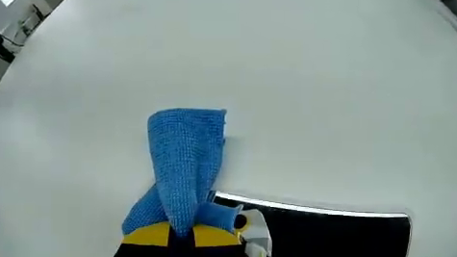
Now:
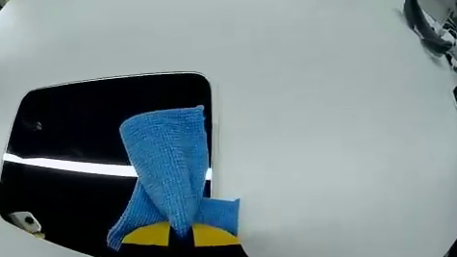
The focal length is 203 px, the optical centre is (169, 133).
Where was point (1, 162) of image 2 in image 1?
out of view
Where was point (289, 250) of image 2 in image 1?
out of view
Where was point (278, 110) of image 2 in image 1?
out of view
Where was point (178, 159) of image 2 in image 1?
moved
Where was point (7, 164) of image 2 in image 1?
out of view
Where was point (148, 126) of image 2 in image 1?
moved
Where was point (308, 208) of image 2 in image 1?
out of view
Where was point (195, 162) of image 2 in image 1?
moved
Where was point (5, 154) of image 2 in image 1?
out of view
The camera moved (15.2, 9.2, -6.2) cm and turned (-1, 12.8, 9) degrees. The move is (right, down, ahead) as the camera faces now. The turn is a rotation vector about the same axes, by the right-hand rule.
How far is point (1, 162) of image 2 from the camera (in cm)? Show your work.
In image 1: out of view, so can't triangulate
Depth ≈ 18.1 cm
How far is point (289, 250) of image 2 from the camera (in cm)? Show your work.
In image 1: out of view, so can't triangulate
Depth ≈ 11.1 cm
